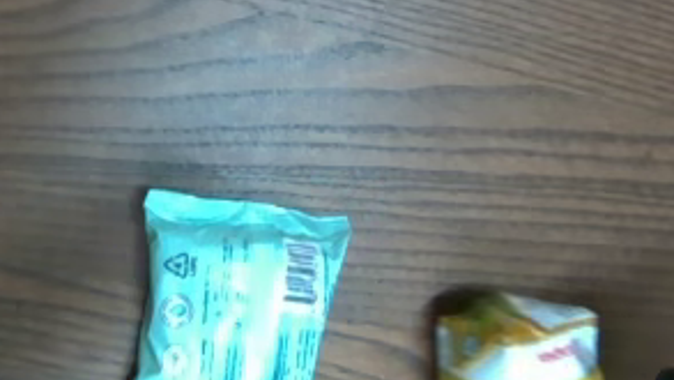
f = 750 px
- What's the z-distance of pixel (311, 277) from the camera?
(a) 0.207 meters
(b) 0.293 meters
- (b) 0.293 meters
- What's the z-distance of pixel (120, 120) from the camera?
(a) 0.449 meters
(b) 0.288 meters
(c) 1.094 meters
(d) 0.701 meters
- (b) 0.288 meters
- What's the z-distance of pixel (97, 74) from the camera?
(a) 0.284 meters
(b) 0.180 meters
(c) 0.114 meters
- (a) 0.284 meters
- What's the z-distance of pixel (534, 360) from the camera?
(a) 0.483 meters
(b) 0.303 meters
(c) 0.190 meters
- (b) 0.303 meters
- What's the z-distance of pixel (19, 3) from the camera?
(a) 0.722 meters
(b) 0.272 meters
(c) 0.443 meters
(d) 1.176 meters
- (b) 0.272 meters
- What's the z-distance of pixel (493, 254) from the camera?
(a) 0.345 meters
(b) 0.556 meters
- (a) 0.345 meters
